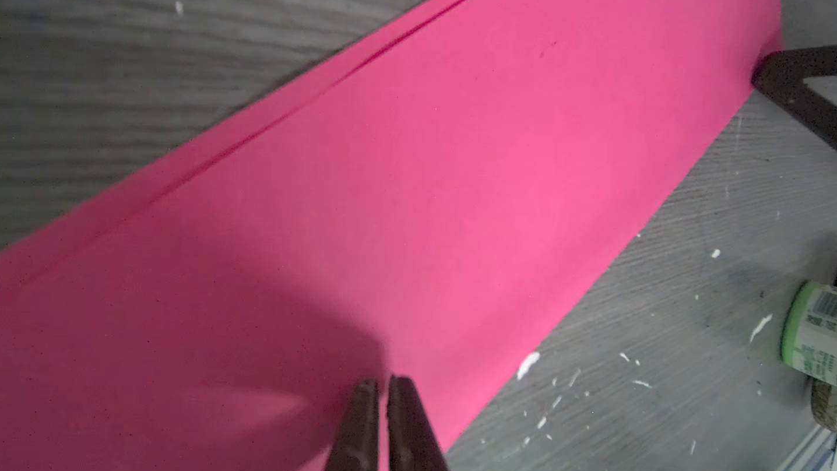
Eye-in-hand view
(1) Relative to my fingertips, how far to the side is the larger pink sheet at (111, 389)? Roughly is fine.
Solution: Left 45 mm
(2) I want to know how far the larger pink sheet at (111, 389) is from the camera. Roughly is fine.
Solution: Roughly 66 mm
